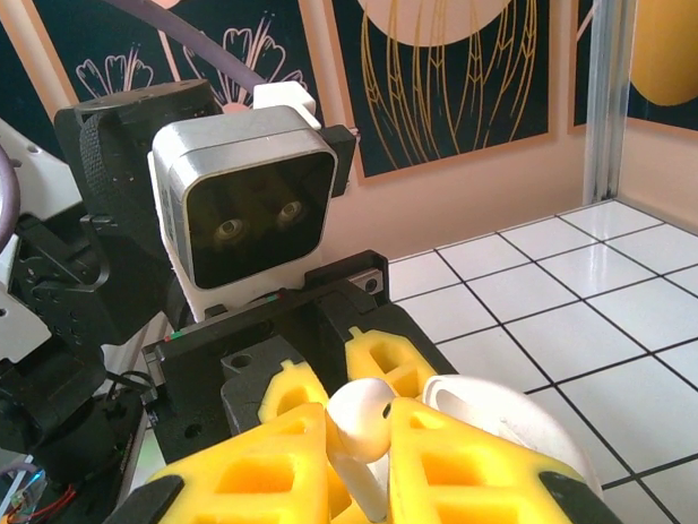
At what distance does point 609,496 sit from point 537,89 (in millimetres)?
577

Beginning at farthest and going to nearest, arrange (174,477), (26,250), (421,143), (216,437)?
(421,143) > (26,250) > (216,437) > (174,477)

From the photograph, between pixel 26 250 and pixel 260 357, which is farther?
pixel 26 250

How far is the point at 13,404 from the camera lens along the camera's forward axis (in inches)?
13.23

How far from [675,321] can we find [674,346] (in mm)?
41

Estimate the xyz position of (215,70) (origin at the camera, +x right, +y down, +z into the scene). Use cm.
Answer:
(-17.7, -25.3, 58.8)

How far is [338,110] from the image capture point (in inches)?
25.22

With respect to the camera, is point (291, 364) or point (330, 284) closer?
point (291, 364)

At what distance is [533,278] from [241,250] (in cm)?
51.2

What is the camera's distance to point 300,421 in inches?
3.21

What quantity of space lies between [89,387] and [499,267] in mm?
489

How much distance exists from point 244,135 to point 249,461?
2.90 inches

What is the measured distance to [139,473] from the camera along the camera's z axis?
414 mm

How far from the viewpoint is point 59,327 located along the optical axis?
0.242 metres

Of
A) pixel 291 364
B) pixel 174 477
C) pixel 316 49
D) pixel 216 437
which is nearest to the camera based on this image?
pixel 174 477

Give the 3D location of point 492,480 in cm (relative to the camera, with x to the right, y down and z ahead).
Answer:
(2.2, 3.3, 6.7)

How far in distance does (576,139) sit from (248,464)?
0.802 metres

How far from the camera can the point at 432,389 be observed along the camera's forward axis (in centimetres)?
11.3

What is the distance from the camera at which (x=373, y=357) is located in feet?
0.455

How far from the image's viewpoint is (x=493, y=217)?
757mm

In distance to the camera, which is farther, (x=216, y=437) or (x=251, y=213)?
(x=216, y=437)

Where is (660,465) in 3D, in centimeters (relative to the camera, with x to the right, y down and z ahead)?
(23.0, 15.0, 32.7)

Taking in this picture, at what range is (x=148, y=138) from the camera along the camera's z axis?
0.582 feet
